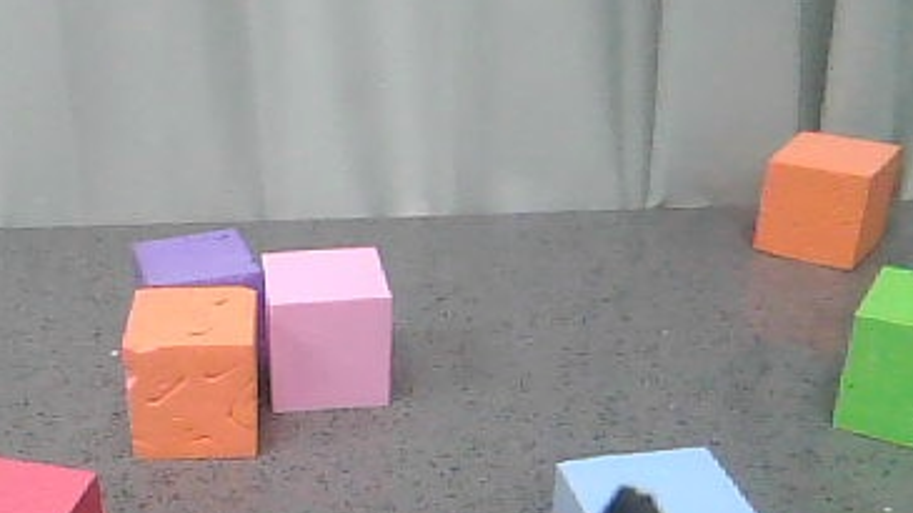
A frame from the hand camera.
the top block at (831, 181) broader than 120 mm
=> No.
Looking at this photo, what's the depth of the top block at (831, 181) (mm)? Just the number.
=> 720
